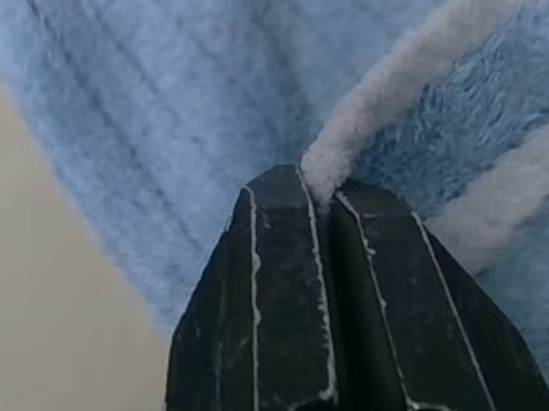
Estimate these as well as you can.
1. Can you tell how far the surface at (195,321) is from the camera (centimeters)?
The surface at (195,321) sits about 7.0 centimeters away.
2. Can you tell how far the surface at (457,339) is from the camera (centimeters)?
The surface at (457,339) sits about 6.7 centimeters away.
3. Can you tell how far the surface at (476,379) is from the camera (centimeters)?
The surface at (476,379) sits about 6.4 centimeters away.
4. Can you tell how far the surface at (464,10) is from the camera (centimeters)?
The surface at (464,10) sits about 10.4 centimeters away.
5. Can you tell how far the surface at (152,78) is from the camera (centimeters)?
The surface at (152,78) sits about 12.1 centimeters away.
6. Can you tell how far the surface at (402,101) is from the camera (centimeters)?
The surface at (402,101) sits about 10.2 centimeters away.
